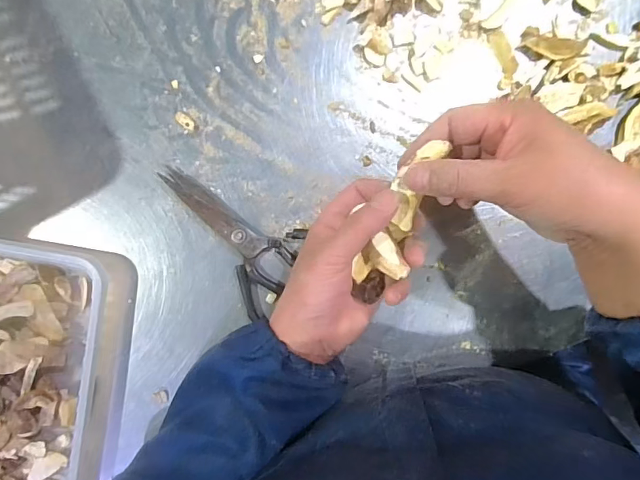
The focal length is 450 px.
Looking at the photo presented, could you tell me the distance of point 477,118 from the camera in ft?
0.977

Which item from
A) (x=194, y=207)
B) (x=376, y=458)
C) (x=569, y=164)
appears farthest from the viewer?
(x=194, y=207)

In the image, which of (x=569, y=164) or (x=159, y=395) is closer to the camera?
(x=569, y=164)

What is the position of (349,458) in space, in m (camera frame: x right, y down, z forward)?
(0.017, 0.124, 0.242)

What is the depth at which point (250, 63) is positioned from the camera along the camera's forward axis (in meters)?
0.404

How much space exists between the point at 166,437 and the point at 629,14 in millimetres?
511

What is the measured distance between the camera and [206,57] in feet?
1.325

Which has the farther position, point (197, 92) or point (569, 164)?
point (197, 92)

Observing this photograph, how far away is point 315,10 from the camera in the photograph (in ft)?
1.335

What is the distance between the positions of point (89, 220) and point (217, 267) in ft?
0.400

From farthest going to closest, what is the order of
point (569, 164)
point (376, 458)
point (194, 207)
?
point (194, 207), point (569, 164), point (376, 458)

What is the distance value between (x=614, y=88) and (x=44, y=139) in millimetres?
486

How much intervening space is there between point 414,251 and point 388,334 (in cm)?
10.2

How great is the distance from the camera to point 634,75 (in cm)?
40.1

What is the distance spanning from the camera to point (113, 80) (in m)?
0.401

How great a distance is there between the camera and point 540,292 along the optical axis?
400 millimetres

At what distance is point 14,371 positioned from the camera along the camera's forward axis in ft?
1.145

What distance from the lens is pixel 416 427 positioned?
0.251 metres

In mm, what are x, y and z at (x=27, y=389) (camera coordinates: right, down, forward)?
(-246, 126, 355)

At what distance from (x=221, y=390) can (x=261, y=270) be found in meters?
0.112

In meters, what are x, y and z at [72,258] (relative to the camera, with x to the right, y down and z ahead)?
(-0.211, 0.017, 0.373)

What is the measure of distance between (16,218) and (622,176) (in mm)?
460

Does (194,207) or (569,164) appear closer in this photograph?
(569,164)
